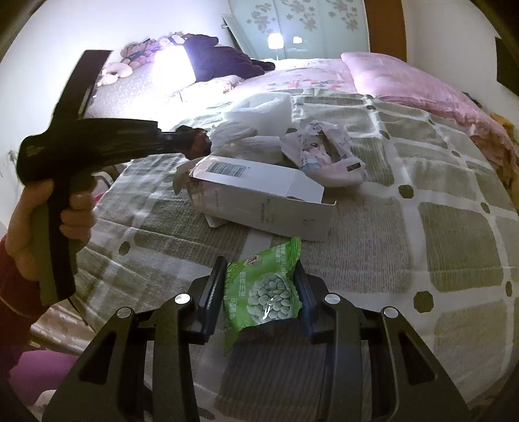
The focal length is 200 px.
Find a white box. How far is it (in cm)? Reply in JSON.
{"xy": [278, 200], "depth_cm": 12.3}
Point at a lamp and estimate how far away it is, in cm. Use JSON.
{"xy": [174, 72], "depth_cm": 59.3}
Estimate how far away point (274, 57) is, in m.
2.62
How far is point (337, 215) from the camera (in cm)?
14.4
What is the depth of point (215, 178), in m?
0.14
